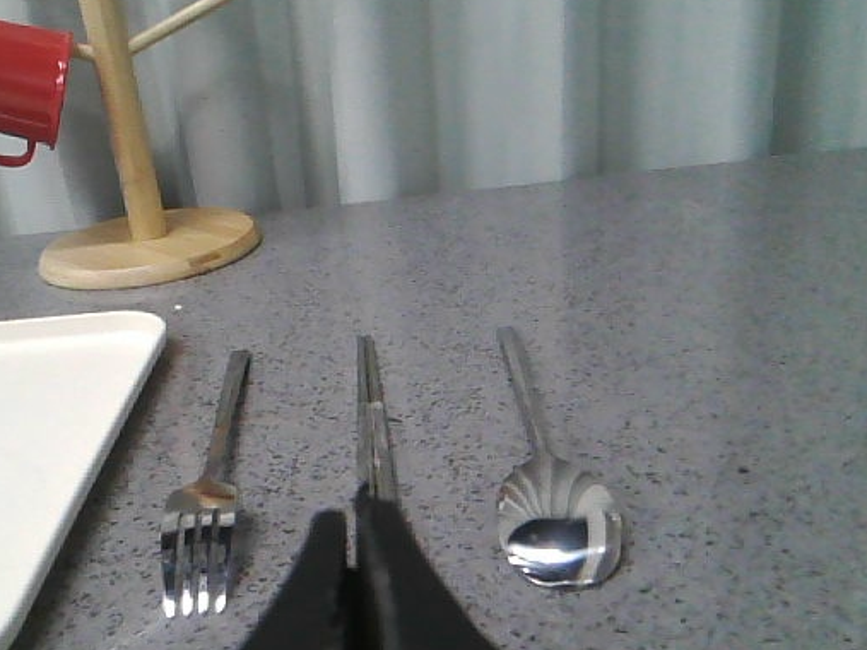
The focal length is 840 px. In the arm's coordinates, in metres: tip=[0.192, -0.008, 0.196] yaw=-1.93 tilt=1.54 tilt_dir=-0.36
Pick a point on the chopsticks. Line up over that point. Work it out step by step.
Chopsticks: at (373, 411)
Where the gripper would land: below the picture
Error right in the picture ≈ -0.001 m
Error up in the picture ≈ 0.213 m
Picture right, in the arm's axes = (cos(yaw), sin(yaw)) = (cos(-1.93), sin(-1.93)) = (-0.352, -0.936)
Picture up, in the arm's axes = (-sin(yaw), cos(yaw)) = (0.936, -0.352)
Move = error right × picture right + error up × picture up = -0.001 × (-0.352, -0.936) + 0.213 × (0.936, -0.352) = (0.200, -0.074) m
Goal = tip + move = (0.192, -0.008) + (0.200, -0.074) = (0.392, -0.082) m
Distance to move = √(0.200² + (-0.074)²) = 0.213 m
Lined up to begin with (within 0.02 m)? 0.213 ≥ 0.02, so no
